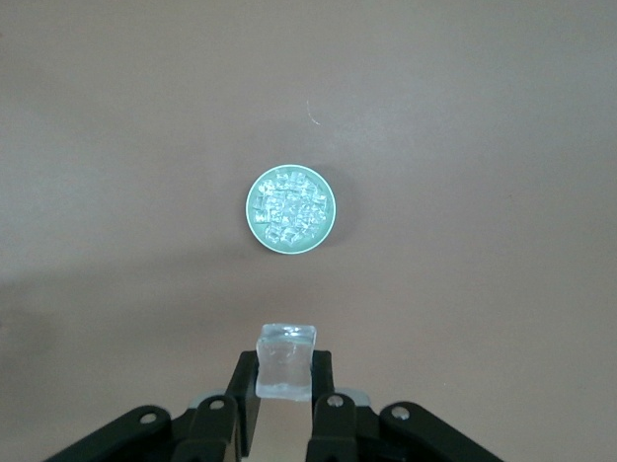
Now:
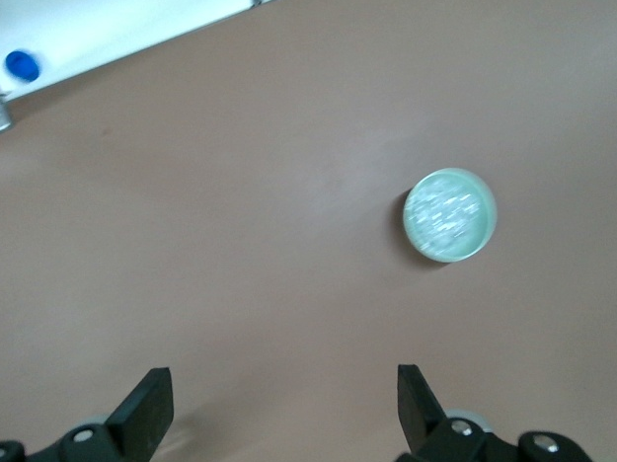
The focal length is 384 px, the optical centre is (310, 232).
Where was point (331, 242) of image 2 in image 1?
[182, 201]
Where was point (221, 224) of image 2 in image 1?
[86, 156]
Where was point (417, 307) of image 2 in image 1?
[245, 283]
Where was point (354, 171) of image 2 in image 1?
[222, 141]
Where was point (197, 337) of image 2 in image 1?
[46, 248]
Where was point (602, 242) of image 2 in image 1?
[447, 280]
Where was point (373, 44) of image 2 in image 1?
[278, 16]
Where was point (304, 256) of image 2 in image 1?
[154, 206]
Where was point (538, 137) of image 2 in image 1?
[420, 160]
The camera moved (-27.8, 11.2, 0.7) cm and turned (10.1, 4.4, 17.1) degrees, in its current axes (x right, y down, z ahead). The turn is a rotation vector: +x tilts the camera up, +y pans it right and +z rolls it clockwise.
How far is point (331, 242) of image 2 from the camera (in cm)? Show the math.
Match in image 1: (182, 201)
Lens distortion: small
With the camera's turn undone = (182, 201) rotated by (-10.1, -4.4, -17.1) degrees = (154, 313)
Shift in x = 154 - 331 = -177 px
Pixels from centre = 154 - 310 = -156 px
Depth = (focal length * move right - pixels from centre * move ahead) / shift = (384 * (-27.8) - (-156) * 0.7) / (-177) = (-10675.2 - (-109.2)) / (-177) = -10566 / (-177) = 59.7 cm
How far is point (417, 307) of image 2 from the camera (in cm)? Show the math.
Match in image 1: (245, 283)
Lens distortion: small
With the camera's turn undone = (245, 283) rotated by (-10.1, -4.4, -17.1) degrees = (240, 377)
Shift in x = 240 - 417 = -177 px
Pixels from centre = 240 - 310 = -70 px
Depth = (focal length * move right - pixels from centre * move ahead) / shift = (384 * (-27.8) - (-70) * 0.7) / (-177) = (-10675.2 - (-49)) / (-177) = -10626.2 / (-177) = 60.0 cm
